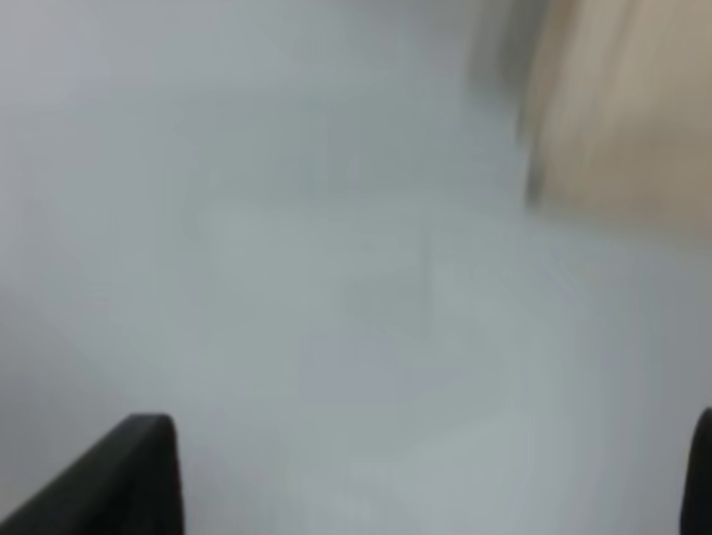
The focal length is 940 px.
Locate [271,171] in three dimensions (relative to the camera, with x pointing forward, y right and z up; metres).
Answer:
(0.267, -0.024, 0.027)

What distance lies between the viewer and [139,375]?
11.86 inches

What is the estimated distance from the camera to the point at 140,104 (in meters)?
0.260

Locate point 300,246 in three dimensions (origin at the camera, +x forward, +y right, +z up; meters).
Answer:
(0.277, -0.016, 0.006)

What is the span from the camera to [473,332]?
288 mm

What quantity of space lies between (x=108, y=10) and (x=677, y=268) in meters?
0.174

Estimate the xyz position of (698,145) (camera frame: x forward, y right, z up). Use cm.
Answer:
(25.7, 9.4, 3.4)

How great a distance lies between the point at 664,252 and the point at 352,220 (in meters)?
0.091

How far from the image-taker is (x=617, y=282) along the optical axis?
278 mm

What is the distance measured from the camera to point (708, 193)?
0.263m

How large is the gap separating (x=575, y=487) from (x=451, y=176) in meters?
0.119

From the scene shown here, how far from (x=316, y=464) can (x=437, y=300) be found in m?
0.073

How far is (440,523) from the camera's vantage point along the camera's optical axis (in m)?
0.323

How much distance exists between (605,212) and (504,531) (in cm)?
12.1

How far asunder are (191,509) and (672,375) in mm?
164

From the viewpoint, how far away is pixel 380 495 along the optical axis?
0.319 metres

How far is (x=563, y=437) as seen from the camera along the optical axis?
305 millimetres

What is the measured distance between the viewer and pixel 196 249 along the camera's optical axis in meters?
0.280
